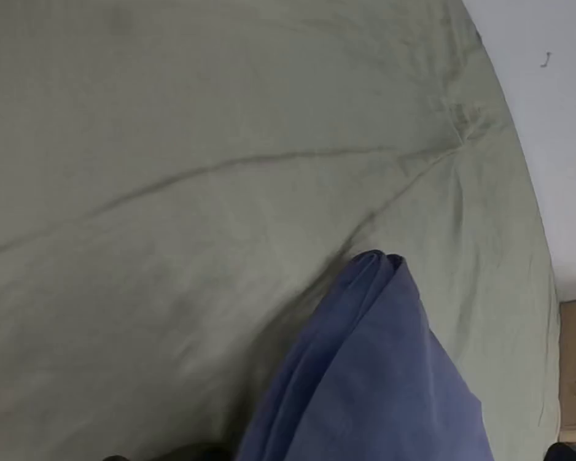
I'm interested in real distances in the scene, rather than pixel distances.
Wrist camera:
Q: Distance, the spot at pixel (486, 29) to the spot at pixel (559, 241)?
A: 76.0 cm.
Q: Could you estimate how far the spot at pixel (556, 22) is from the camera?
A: 66.5 cm.
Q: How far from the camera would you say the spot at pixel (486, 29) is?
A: 79.4 cm.
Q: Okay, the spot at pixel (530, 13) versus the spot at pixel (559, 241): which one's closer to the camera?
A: The spot at pixel (530, 13).
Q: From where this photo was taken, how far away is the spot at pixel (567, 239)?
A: 93.7 cm.
